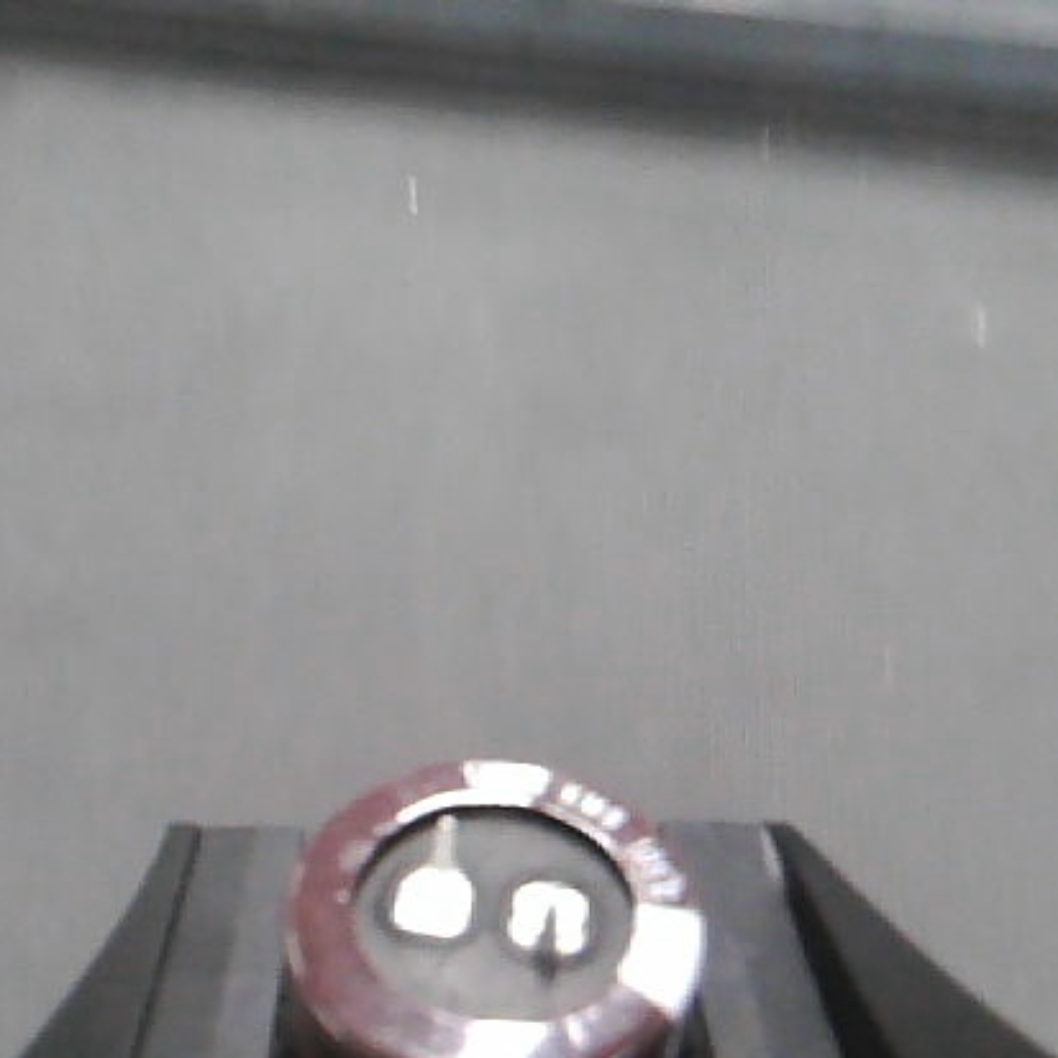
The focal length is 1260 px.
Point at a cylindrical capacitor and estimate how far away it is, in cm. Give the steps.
Pixel: (493, 933)
Edges: (295, 995), (692, 995)
Span in the image = 692 - 295 = 397 px
Real span ~ 2.7 cm
Depth = focal length * real span / span in the image = 1260 * 2.7 / 397 = 8.6 cm
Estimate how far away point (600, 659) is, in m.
0.491
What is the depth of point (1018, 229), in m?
0.731
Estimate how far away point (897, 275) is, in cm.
69.1
